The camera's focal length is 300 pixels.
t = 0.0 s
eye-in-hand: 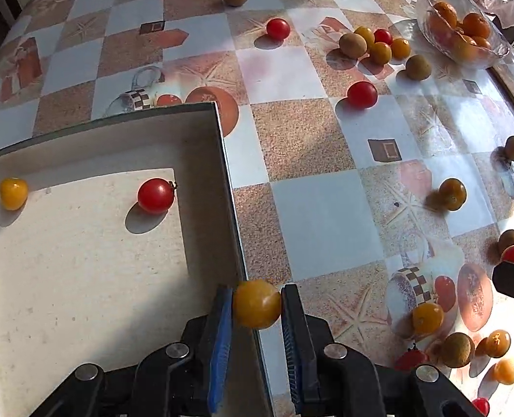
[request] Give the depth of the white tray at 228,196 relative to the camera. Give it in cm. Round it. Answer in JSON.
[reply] {"answer_cm": 16}
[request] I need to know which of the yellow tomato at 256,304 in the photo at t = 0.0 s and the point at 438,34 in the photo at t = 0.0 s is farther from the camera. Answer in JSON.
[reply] {"answer": "point at 438,34 in the photo at t = 0.0 s"}
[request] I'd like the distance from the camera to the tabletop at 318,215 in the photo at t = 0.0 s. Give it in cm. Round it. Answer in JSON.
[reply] {"answer_cm": 19}
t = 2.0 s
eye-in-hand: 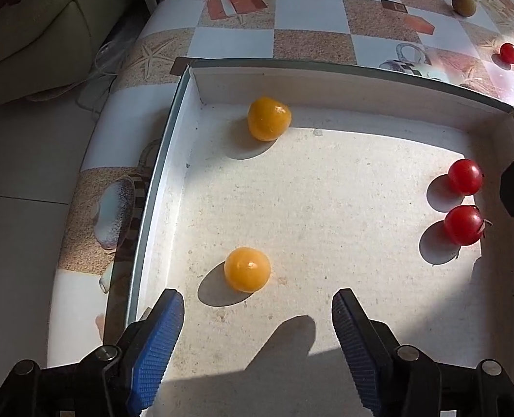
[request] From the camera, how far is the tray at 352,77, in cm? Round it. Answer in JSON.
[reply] {"answer_cm": 15}
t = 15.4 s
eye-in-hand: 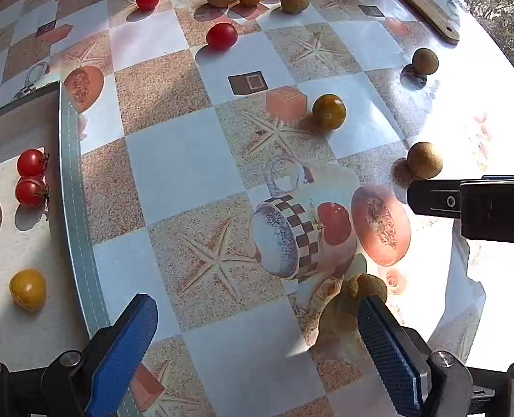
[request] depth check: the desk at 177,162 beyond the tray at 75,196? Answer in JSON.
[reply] {"answer": true}
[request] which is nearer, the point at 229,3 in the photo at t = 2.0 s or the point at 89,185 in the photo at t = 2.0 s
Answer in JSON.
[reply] {"answer": "point at 89,185 in the photo at t = 2.0 s"}
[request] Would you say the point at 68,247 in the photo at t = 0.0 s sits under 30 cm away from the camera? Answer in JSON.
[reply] {"answer": true}
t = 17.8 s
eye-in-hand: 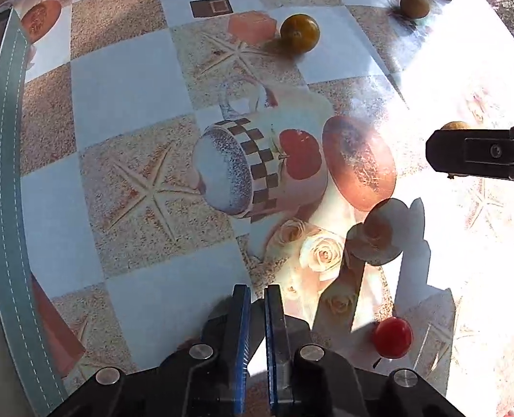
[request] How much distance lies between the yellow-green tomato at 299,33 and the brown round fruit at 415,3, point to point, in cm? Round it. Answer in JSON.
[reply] {"answer_cm": 12}
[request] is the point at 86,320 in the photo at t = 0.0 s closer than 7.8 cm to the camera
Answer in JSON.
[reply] {"answer": false}
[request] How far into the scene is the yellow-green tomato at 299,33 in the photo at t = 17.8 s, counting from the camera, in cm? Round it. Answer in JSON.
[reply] {"answer_cm": 14}
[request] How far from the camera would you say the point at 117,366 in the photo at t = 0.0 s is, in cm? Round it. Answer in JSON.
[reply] {"answer_cm": 15}
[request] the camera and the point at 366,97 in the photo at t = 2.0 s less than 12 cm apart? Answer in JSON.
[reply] {"answer": false}
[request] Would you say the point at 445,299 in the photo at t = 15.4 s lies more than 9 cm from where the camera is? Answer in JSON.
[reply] {"answer": true}
